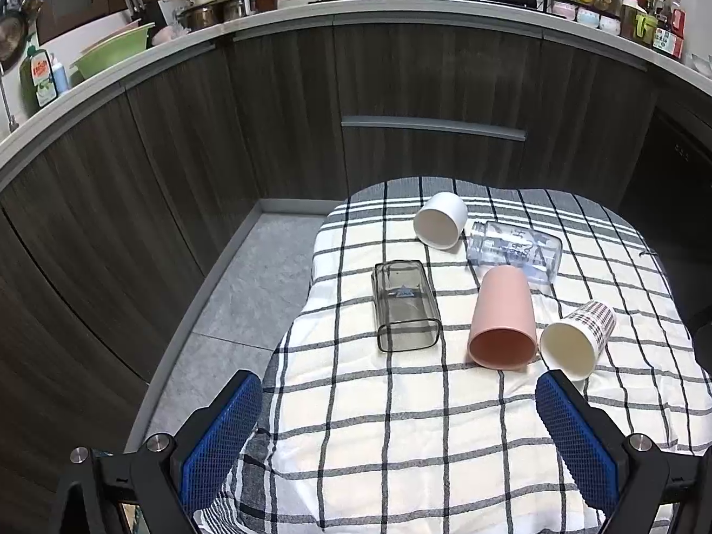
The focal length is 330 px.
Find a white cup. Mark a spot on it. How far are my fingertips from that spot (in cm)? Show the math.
Where the fingertips would meet: at (397, 366), depth: about 13.1 cm
White cup: at (440, 222), depth: about 45.5 cm
Ahead = object depth - fingertip depth = 45.5 - 13.1 = 32.4 cm
Right of the fingertips: about 5.8 cm
Down from the fingertips: about -11.3 cm
Straight-line distance = sqrt(ahead^2 + right^2 + down^2) = sqrt(32.4^2 + 5.8^2 + (-11.3)^2) = 34.8 cm
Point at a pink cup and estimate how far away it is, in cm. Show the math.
Position in the image: (503, 342)
Edge pixels: (502, 265), (502, 369)
Apparent span = 369 - 265 = 104 px
True span: about 12.1 cm
Depth = focal length * true span / apparent span = 330 * 12.1 / 104 = 38.4 cm
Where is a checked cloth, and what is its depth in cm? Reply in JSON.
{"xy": [386, 479], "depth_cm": 27.3}
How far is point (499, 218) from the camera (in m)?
0.538
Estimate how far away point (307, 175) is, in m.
1.165
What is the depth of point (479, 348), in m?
0.352
